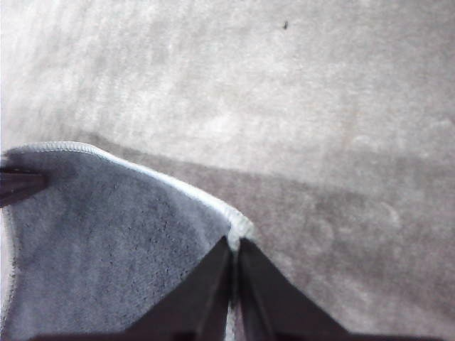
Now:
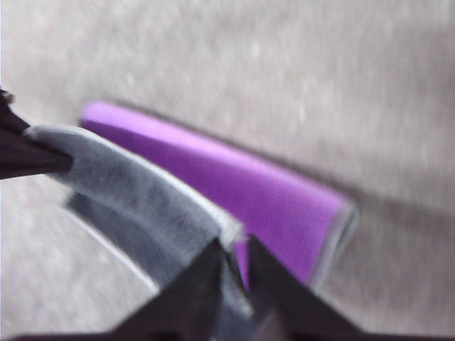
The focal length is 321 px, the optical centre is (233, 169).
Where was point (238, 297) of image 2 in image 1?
moved
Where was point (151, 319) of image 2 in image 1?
on the gripper
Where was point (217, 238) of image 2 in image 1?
on the gripper
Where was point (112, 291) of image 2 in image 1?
out of view
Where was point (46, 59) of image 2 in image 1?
out of view
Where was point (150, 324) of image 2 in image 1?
on the gripper
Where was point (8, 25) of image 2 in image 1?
out of view
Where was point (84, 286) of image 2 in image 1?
out of view
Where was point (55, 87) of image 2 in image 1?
out of view
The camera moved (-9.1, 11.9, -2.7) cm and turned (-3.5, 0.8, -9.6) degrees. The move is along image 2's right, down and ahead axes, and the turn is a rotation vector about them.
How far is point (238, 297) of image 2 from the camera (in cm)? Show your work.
In image 1: it moved, so can't triangulate
Estimated depth ~ 11.7 cm
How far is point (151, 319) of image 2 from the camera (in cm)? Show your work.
In image 1: it moves with the camera, so can't triangulate
Estimated depth ~ 7.1 cm
